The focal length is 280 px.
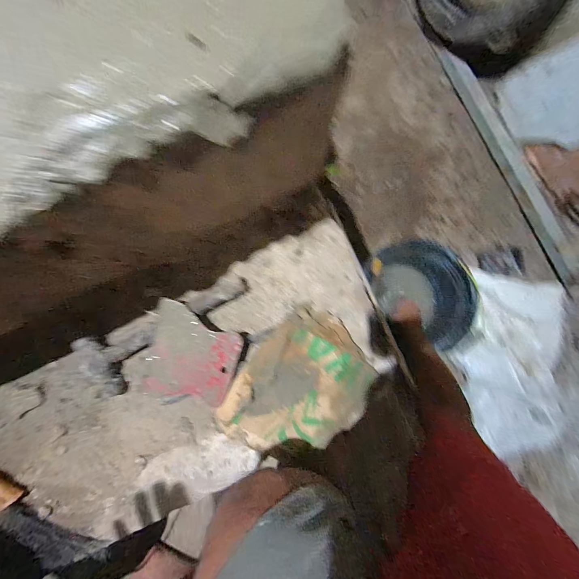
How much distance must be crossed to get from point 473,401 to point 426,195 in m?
0.63

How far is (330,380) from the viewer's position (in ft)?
1.17

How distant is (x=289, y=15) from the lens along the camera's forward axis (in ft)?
0.51

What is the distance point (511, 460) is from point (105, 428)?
3.452 feet

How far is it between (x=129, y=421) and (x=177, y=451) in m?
0.07

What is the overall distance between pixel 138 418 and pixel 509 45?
1264 mm

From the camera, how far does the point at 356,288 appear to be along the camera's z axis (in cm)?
38.4

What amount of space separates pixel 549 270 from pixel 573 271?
0.163 feet

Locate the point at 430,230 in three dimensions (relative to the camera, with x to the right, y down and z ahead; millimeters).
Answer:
(444, -184, 891)

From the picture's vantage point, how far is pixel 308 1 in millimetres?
156

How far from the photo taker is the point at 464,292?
0.72 meters

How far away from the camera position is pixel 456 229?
2.875 ft

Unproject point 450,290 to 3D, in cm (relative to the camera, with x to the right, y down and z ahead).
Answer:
(42.8, 0.2, 75.5)

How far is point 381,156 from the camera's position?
88.9cm

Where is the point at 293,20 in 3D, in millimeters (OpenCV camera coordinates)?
(2, -148, 157)

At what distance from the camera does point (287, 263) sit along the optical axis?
1.243 ft

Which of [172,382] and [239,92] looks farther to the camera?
[172,382]

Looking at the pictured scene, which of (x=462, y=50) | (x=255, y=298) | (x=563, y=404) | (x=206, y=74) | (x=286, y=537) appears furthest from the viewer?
(x=462, y=50)

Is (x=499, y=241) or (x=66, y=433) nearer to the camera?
(x=66, y=433)

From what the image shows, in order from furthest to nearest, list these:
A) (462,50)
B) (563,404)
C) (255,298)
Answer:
(462,50) > (563,404) > (255,298)

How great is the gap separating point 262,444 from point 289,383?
89 mm

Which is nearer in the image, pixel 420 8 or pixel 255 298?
pixel 255 298

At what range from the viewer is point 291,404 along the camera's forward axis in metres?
0.36
